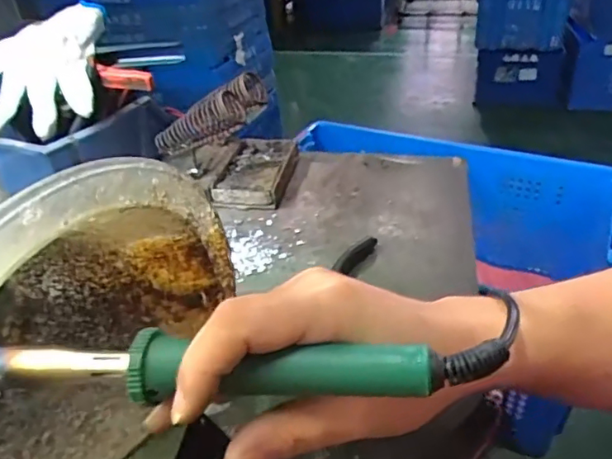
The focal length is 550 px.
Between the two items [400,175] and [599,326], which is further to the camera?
[400,175]

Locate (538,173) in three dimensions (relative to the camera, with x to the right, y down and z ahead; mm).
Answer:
(417, -100, 997)

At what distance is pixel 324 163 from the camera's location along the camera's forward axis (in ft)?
1.987

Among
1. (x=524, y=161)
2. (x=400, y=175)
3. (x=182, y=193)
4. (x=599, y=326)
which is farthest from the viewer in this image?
(x=524, y=161)

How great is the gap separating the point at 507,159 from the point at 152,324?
82.3 cm

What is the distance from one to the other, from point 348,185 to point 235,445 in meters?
0.358

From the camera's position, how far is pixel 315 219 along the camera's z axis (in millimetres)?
517

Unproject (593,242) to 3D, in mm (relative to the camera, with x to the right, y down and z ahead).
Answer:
(533, 24, 1029)

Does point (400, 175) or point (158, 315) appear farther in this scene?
point (400, 175)

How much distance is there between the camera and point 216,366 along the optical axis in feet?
0.718

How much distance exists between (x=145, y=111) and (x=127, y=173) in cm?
38.4

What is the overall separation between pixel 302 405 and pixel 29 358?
129 millimetres

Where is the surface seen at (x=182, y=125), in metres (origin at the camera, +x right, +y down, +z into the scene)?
(-0.115, -0.098, 0.518)

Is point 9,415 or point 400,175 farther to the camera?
point 400,175

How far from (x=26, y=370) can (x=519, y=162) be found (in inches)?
36.00

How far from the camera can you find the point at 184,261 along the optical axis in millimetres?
300

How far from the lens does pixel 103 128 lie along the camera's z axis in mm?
535

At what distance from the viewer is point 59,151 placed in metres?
0.505

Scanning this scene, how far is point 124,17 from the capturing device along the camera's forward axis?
4.678 feet

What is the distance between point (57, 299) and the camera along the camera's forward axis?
319 mm

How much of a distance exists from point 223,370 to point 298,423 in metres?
0.043

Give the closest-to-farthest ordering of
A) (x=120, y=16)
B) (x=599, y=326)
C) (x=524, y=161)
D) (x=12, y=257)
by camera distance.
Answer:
1. (x=12, y=257)
2. (x=599, y=326)
3. (x=524, y=161)
4. (x=120, y=16)

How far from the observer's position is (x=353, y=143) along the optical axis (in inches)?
45.46
